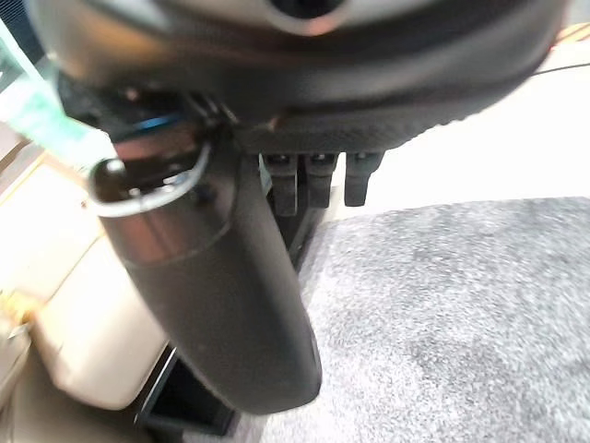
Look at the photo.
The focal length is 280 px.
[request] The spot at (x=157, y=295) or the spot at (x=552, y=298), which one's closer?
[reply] That would be the spot at (x=157, y=295).
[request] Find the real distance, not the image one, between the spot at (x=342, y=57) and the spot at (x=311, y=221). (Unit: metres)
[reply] Somewhere around 0.734m.
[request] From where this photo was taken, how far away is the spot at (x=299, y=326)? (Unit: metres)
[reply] It's 0.087m away.
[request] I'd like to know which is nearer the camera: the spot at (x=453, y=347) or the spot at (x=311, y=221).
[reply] The spot at (x=453, y=347) is in front.
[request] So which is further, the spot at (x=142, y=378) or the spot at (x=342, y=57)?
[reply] My answer is the spot at (x=142, y=378).
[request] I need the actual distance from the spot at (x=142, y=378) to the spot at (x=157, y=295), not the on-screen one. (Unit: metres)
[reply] Roughly 0.544m.
